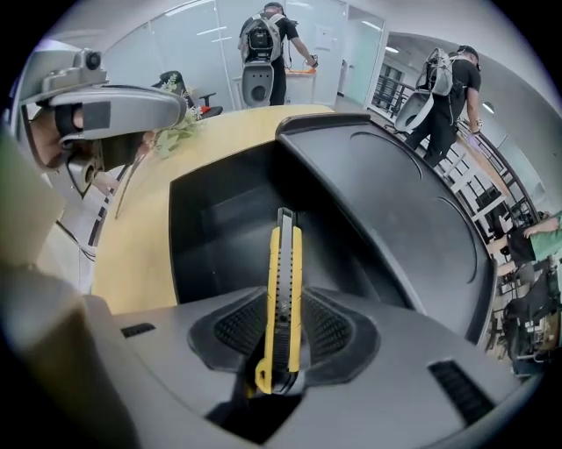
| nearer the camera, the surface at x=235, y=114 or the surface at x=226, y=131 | The surface at x=226, y=131 |
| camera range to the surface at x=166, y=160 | 8.4 inches |
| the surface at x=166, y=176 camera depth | 7.5 inches |
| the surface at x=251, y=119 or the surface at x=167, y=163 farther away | The surface at x=251, y=119 |
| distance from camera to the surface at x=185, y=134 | 9.7 inches |
